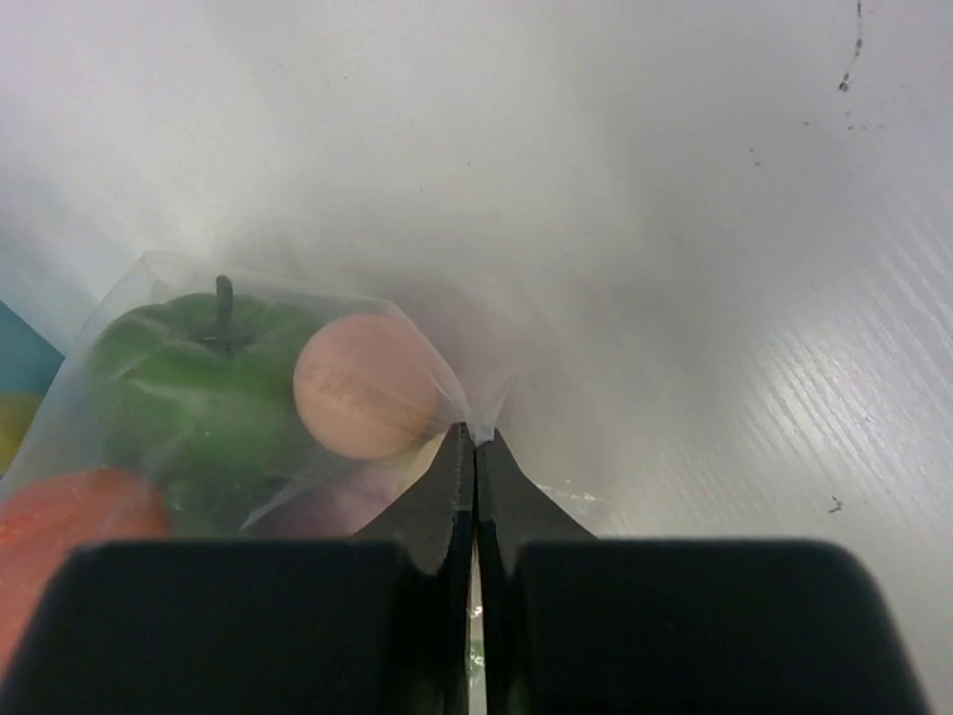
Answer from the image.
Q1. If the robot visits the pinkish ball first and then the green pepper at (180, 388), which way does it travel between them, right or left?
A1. left

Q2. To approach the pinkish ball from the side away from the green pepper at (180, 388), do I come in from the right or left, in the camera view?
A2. right

